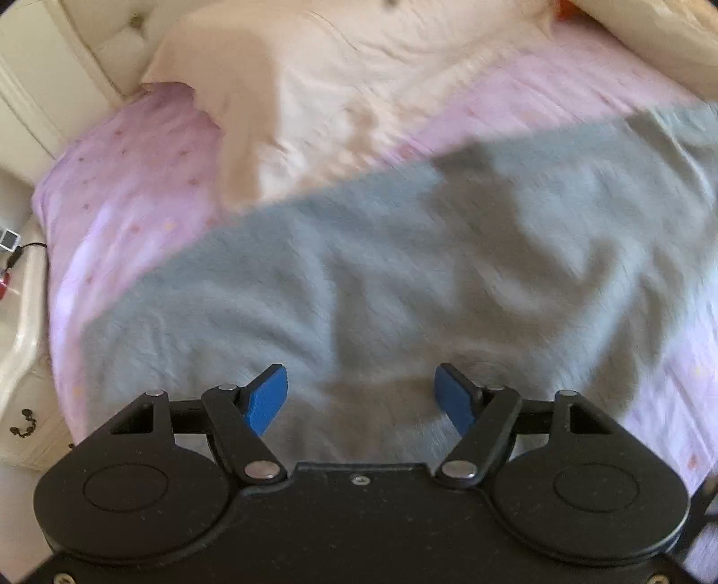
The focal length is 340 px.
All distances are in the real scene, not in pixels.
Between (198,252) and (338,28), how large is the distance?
9.33 inches

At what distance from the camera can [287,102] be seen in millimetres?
246

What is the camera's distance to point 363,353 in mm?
177

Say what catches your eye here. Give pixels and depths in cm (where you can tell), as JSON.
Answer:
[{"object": "pink bedsheet", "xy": [126, 189], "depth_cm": 34.9}, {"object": "cream pillow", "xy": [340, 89], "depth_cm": 26.8}, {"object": "white nightstand", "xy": [18, 315]}]

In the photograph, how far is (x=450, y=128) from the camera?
258 mm

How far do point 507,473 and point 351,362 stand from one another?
0.124 m

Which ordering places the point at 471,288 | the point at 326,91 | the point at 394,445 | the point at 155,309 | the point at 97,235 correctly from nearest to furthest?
the point at 394,445 < the point at 471,288 < the point at 155,309 < the point at 326,91 < the point at 97,235

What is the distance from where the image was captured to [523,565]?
0.035 m

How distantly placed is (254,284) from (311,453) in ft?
0.362

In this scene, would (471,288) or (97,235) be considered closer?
(471,288)

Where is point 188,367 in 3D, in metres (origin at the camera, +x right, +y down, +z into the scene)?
(-0.112, 0.045, 0.192)

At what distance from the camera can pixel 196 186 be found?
307 mm

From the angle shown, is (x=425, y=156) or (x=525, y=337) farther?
(x=425, y=156)

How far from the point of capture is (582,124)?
0.228m

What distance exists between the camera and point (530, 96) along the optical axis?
265 mm

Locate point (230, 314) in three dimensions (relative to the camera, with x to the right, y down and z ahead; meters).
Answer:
(-0.083, 0.011, 0.201)

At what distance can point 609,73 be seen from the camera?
0.274 m

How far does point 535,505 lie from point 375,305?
148 mm
